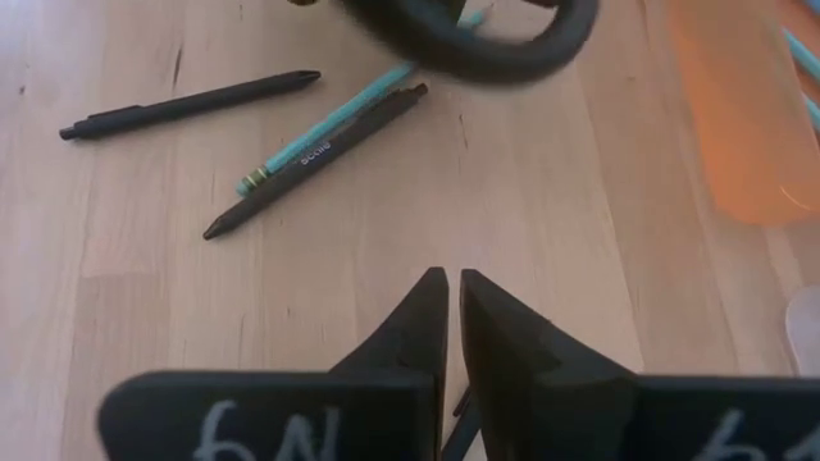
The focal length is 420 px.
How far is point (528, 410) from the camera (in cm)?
6.1
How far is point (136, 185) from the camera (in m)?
0.23
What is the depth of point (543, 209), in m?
0.23
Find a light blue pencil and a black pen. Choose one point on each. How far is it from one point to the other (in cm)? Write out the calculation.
Light blue pencil: at (391, 78), depth ≈ 24.2 cm
Black pen: at (132, 117), depth ≈ 23.0 cm
Difference across the image ≈ 14.6 cm
Depth difference = 24.2 - 23.0 = 1.2 cm
Total distance = √(difference across the image² + depth difference²) = √(14.6² + 1.2²) = 14.6 cm
